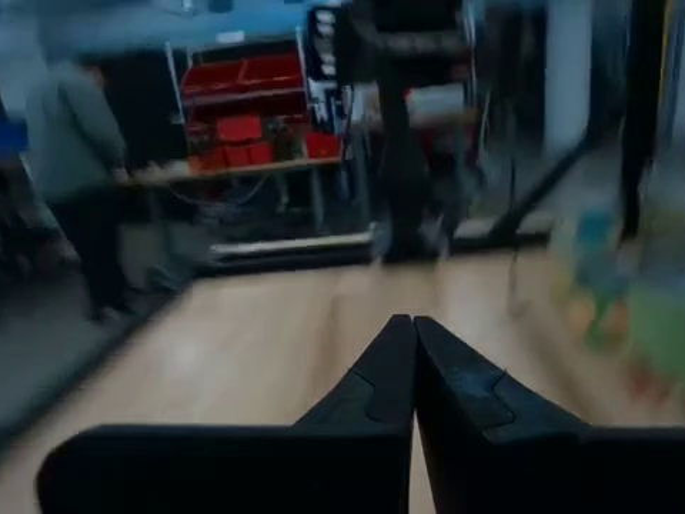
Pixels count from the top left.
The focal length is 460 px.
Out of the surface at (3, 26) and the surface at (194, 242), closest to the camera is the surface at (194, 242).
The surface at (396, 203) has a depth from the camera of 0.7 meters.
Out of the surface at (204, 54) and the surface at (318, 430), the one further from the camera is the surface at (204, 54).
As the crow flies, the surface at (194, 242) to the surface at (396, 203) is 2.9 meters.
